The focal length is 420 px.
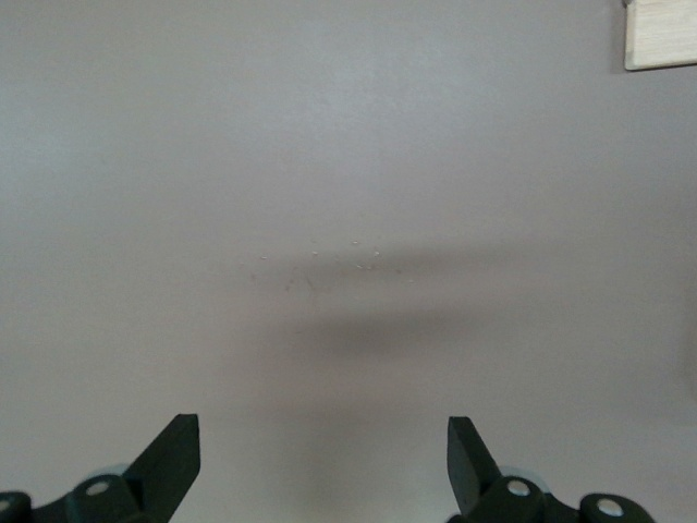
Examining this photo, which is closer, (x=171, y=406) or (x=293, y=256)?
(x=293, y=256)

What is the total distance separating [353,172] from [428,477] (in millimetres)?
404

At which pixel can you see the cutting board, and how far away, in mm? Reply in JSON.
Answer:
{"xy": [661, 33], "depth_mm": 407}

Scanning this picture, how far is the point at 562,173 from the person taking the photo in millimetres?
451

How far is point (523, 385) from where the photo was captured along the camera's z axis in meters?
0.512

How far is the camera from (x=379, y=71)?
0.439 metres

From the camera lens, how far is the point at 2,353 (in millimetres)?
552

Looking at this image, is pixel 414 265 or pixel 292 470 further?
pixel 292 470

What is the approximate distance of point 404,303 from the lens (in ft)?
1.634

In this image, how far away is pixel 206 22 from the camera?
43.8 cm

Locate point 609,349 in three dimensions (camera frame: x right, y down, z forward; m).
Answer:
(0.304, 0.098, 0.494)

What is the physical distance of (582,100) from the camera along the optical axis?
1.418 feet

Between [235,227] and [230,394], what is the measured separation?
220 mm

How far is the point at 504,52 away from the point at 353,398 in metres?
0.427

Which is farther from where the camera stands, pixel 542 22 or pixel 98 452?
pixel 98 452

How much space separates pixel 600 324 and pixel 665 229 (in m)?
0.124

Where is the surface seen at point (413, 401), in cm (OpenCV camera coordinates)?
(7.7, 16.9, 52.8)

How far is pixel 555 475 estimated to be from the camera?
0.539 metres
